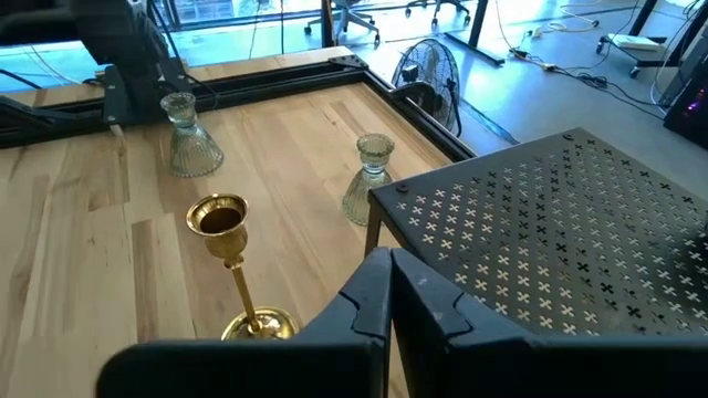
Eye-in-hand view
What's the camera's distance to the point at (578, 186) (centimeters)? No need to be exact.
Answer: 26 centimeters.
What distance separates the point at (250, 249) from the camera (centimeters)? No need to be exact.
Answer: 38 centimeters.
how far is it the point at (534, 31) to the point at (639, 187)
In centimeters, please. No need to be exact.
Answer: 403 centimeters.
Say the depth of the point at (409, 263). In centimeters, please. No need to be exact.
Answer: 9 centimeters.
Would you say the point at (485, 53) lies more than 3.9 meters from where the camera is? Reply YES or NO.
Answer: NO.
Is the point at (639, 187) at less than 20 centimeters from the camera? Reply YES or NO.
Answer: NO.
